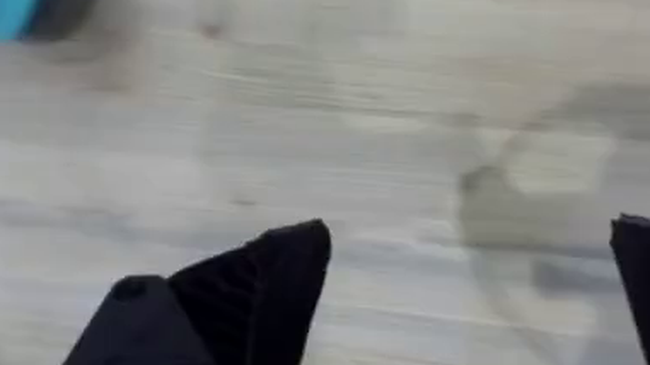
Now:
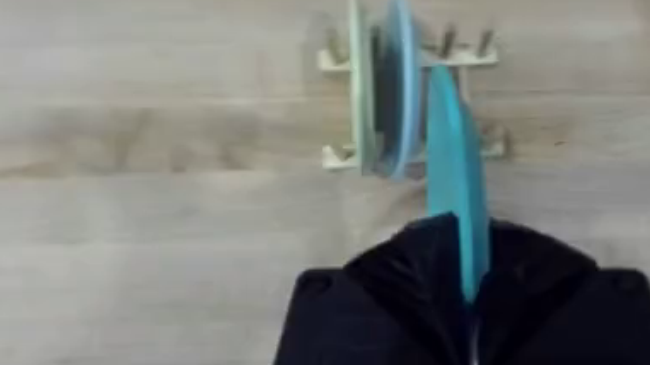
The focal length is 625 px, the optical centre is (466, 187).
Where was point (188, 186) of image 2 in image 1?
out of view
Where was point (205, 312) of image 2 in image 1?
[495, 72]
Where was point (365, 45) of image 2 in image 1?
out of view
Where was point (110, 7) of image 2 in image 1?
out of view
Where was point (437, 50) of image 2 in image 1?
out of view
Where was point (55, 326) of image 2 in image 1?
[364, 65]
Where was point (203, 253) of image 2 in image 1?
[499, 14]
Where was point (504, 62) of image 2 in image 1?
out of view
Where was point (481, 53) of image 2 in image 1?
out of view
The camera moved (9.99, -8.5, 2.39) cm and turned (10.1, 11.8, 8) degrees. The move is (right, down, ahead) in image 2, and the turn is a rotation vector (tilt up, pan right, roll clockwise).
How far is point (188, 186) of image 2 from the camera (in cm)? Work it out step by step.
Same point in image 1: out of view, so can't triangulate
Depth ~ 43.3 cm
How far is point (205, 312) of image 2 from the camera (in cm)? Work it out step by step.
Same point in image 1: (495, 72)
Lens distortion: small
With the camera's turn undone = (495, 72) rotated by (-10.1, -11.8, -8) degrees = (357, 189)
Disparity in x = 357 - 205 = 152 px
Pixels from centre = 357 - 466 = -109 px
Depth = (focal length * move right - pixels from centre * move ahead) / disparity = (625 * 9.99 - (-109) * 2.39) / 152 = (6243.75 - (-260.51)) / 152 = 6504.26 / 152 = 42.8 cm
